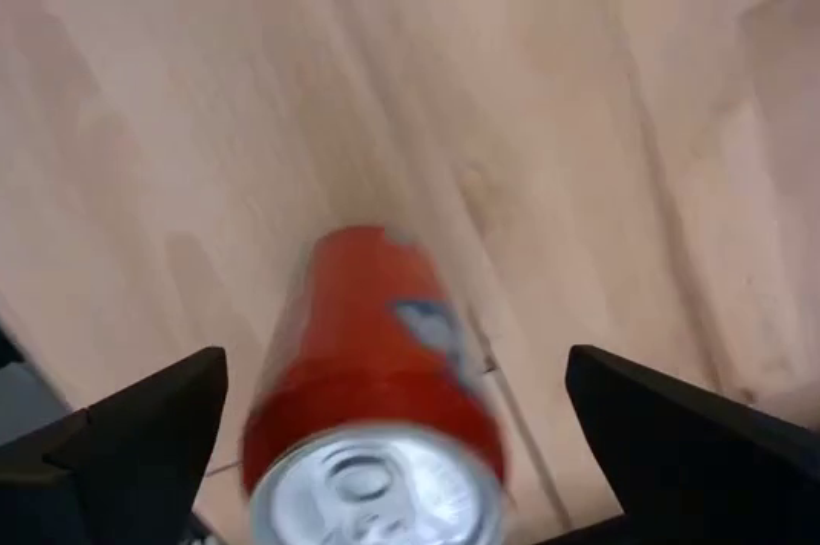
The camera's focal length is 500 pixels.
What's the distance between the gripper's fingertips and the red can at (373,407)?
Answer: 0.020 m
